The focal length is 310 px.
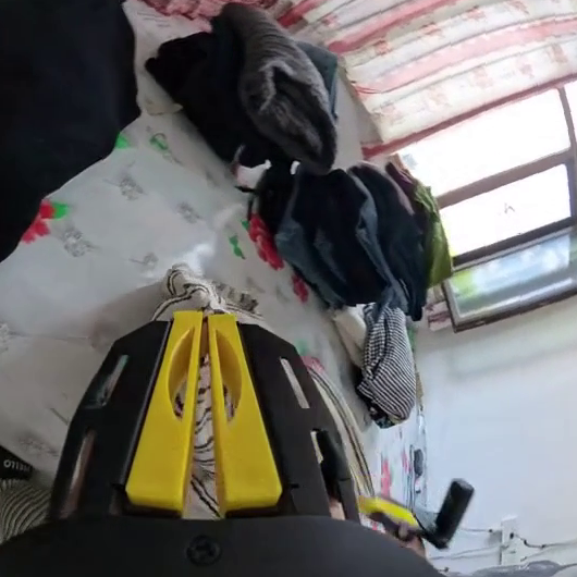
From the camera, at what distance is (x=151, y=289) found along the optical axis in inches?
14.55

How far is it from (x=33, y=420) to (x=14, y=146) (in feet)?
0.79

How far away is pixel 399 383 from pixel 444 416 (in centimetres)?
159.9

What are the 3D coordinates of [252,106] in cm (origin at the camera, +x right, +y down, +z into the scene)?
(-4.9, -32.4, 49.4)

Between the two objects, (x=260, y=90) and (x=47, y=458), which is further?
(x=260, y=90)

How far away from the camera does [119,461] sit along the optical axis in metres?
0.06

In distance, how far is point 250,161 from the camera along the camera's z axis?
65.2cm

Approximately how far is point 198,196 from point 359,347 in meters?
0.67

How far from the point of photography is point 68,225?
283 millimetres

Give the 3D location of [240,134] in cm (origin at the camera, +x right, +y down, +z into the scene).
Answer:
(-8.7, -32.0, 59.1)

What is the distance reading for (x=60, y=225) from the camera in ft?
0.90

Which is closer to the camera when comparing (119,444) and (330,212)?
(119,444)

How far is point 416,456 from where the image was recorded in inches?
70.90

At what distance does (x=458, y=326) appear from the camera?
2.21 m

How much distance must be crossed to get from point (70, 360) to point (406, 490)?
1.83m

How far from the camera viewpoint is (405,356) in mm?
956

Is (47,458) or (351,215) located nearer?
(47,458)

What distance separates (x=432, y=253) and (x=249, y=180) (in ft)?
1.57

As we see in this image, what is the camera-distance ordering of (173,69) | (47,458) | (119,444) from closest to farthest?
(119,444) < (47,458) < (173,69)

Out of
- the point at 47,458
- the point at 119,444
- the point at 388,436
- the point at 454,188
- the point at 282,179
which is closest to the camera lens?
the point at 119,444

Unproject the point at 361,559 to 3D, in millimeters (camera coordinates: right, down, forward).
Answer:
(18, 51, 45)

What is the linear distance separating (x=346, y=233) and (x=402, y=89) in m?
1.36

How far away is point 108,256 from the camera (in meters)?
0.32
